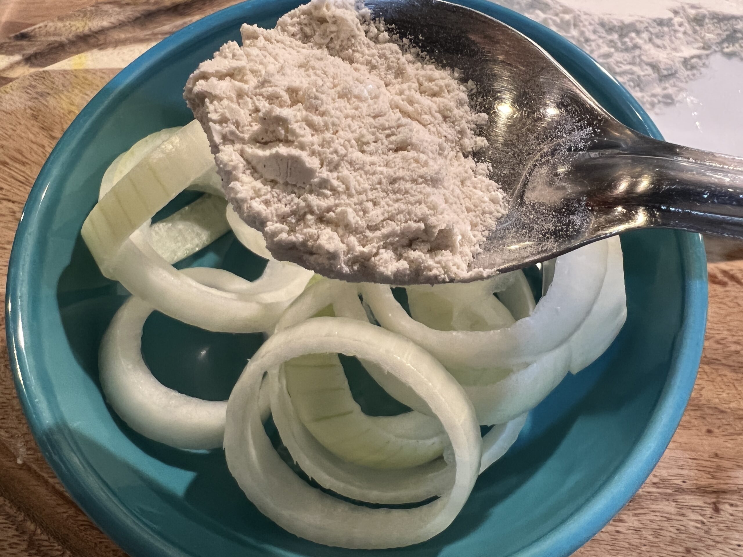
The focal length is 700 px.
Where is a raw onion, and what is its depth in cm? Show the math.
Position in the image: (320, 504)
Edges: (229, 413), (478, 471)
Apparent size = √((478 - 229)² + (471 - 413)²) = 256 px
Real size ≈ 6.2 cm
Depth = focal length · real size / apparent size = 700 · 6.2 / 256 = 17.0 cm
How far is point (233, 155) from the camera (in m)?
0.141
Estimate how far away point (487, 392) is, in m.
0.177
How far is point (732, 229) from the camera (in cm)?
15.5
